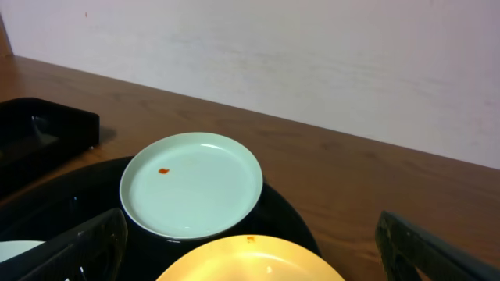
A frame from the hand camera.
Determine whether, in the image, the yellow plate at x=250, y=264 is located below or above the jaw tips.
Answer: Below
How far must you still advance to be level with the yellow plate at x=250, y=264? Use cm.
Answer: 11.0 cm
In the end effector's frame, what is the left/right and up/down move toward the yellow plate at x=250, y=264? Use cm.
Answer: 0.2 cm to the right and 15.2 cm down
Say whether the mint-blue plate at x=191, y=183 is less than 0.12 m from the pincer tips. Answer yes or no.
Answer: No
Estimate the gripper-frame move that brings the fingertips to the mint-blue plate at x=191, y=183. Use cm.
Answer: 7.9 cm to the left, 13.1 cm down and 22.2 cm forward
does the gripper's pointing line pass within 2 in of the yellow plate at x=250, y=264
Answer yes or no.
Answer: No
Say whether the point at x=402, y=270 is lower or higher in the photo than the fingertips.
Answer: Lower
